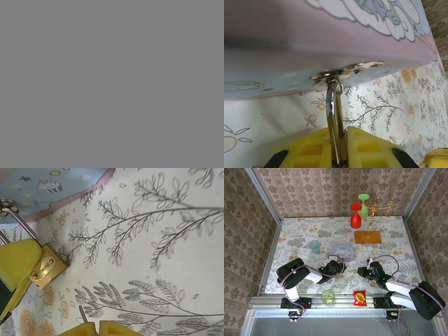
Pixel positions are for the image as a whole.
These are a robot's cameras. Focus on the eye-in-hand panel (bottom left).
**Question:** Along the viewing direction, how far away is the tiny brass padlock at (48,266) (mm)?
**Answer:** Roughly 163 mm from the viewpoint.

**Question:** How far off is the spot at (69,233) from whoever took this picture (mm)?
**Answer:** Maybe 172 mm.

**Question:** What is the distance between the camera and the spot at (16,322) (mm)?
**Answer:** 238 mm from the camera.

